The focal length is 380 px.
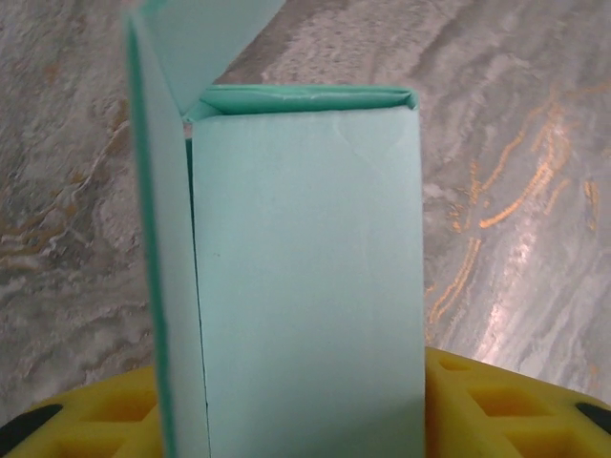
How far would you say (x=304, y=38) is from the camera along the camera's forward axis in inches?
6.41

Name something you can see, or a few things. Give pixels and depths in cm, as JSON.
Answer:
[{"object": "box", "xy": [305, 267], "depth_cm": 6.5}]

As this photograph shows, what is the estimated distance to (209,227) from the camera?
0.206 feet

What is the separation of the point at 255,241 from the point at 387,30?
0.139 metres

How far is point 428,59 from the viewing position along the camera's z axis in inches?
6.39

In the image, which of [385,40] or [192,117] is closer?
[192,117]

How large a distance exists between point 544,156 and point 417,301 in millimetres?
137

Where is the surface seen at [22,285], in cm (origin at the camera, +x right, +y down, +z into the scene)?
(-13.7, 2.7, 17.6)

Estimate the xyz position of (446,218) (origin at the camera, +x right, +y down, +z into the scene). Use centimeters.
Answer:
(6.1, -0.5, 16.8)

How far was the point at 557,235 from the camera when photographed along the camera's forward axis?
0.168m

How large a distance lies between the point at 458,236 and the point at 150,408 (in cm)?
14.2

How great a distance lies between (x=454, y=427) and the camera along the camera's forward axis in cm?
6.4

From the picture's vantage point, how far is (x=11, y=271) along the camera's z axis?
0.575 ft

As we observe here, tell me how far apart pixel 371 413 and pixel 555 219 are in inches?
5.73

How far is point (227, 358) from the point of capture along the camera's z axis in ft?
0.211

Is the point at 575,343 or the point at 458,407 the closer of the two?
the point at 458,407

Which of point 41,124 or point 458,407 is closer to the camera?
point 458,407

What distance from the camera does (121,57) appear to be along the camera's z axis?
165 millimetres
